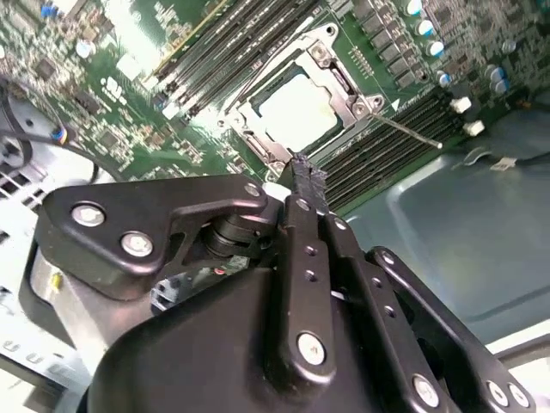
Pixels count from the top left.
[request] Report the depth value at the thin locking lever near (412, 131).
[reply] Approximately 23.7 cm.
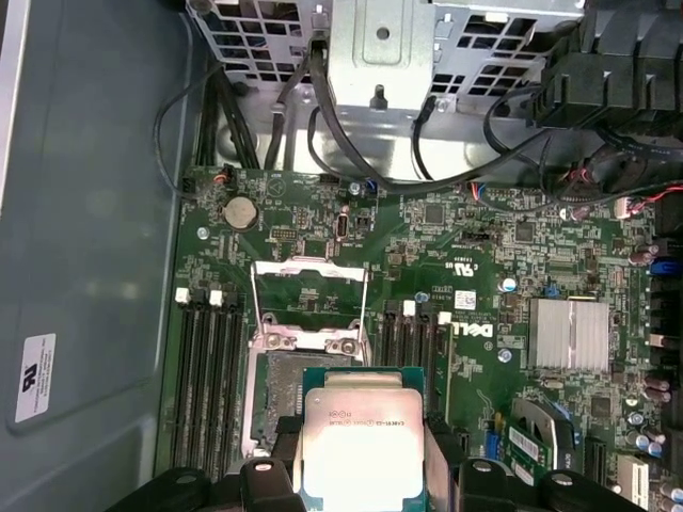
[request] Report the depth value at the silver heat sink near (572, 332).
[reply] Approximately 25.3 cm.
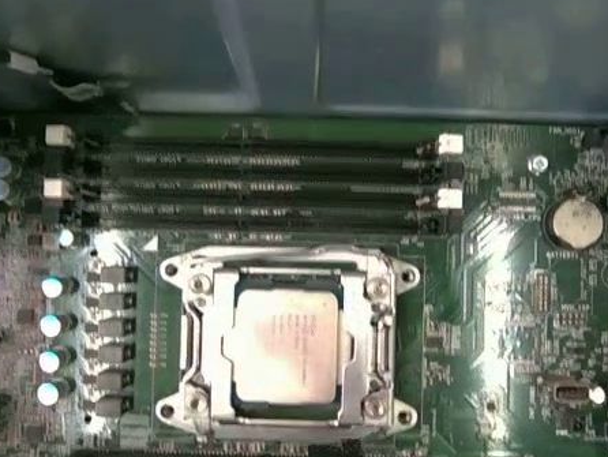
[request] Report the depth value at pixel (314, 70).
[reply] Approximately 17.7 cm.
